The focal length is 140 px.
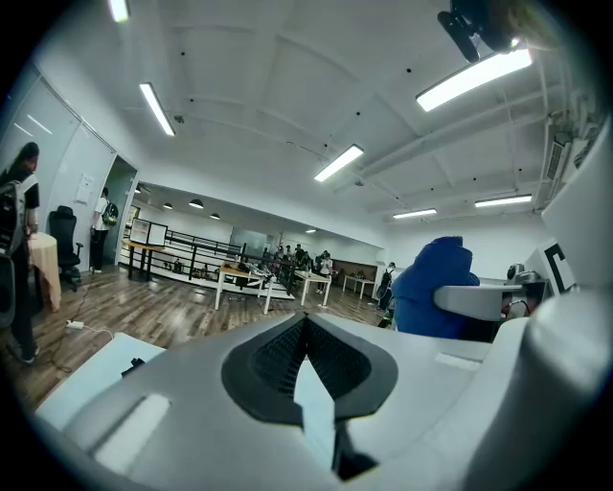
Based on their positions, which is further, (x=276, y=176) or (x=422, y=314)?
(x=276, y=176)

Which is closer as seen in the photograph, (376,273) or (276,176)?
(276,176)

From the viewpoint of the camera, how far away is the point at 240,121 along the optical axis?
2333mm

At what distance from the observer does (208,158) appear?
9.764ft

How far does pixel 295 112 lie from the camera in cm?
209.6

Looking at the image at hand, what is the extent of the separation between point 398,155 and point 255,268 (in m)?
3.545

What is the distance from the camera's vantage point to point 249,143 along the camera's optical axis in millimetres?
2902

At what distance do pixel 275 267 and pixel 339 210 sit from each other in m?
2.939

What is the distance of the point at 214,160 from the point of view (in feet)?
9.981

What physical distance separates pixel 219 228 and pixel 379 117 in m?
5.872

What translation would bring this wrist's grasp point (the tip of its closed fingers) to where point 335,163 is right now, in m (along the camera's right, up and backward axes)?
(0.484, 1.335, -2.041)

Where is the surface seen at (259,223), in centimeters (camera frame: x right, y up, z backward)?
(-175.5, 70.1, -531.1)

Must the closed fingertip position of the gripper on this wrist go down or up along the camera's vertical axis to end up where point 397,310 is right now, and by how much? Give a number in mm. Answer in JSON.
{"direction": "down", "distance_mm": 37}

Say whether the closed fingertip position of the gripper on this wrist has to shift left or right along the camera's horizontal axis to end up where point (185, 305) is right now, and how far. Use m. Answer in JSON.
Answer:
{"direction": "left", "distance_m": 2.026}

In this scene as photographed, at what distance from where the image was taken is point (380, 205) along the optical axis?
4.443 meters

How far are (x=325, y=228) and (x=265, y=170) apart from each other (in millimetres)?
2356

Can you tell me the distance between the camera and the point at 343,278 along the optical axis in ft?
19.093

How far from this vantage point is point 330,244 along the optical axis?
5.976m

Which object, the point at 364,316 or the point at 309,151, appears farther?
the point at 364,316

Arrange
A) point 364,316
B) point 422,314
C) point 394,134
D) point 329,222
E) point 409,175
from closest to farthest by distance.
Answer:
point 422,314 → point 394,134 → point 409,175 → point 364,316 → point 329,222

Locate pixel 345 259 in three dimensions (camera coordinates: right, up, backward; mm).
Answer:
(1691, -723, -5973)

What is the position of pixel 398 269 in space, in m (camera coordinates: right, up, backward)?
(3.386, -1.001, -4.658)

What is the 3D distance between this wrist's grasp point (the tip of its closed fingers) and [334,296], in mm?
5358

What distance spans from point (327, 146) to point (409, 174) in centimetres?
198.1

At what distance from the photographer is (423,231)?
4108 mm

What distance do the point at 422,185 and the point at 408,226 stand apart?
2.146 m

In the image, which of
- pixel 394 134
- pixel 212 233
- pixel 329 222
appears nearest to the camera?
pixel 394 134
